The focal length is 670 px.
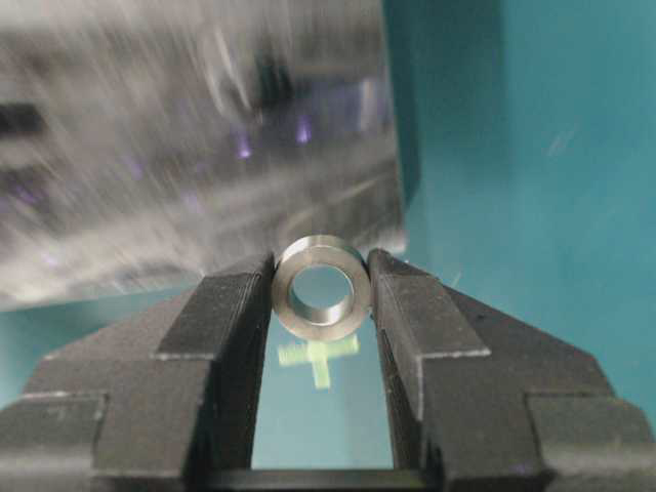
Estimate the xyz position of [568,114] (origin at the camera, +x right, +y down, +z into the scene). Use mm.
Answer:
(77, -45, 210)

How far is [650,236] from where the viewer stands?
221 mm

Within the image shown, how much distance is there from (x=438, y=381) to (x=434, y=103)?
14.2cm

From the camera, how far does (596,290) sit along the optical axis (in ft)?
0.741

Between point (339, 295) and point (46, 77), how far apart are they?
0.110m

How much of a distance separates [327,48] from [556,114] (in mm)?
79

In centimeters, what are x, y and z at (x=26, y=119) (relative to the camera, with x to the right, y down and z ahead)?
(-8.1, -3.7, 18.1)

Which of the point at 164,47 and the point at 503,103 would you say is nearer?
the point at 164,47

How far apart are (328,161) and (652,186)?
110 mm

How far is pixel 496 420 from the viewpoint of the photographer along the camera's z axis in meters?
0.077

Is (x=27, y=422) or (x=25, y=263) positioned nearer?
(x=27, y=422)

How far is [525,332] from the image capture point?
0.098 m

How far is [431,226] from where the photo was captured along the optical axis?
21.9cm

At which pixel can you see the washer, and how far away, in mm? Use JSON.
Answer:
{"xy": [323, 288], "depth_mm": 223}

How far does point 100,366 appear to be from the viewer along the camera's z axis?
3.40 inches

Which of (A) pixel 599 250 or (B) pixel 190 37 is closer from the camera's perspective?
(B) pixel 190 37

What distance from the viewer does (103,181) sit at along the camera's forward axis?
0.613ft

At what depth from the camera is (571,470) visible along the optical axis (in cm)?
7.0

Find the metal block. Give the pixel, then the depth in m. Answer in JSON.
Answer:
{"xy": [196, 154], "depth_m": 0.186}
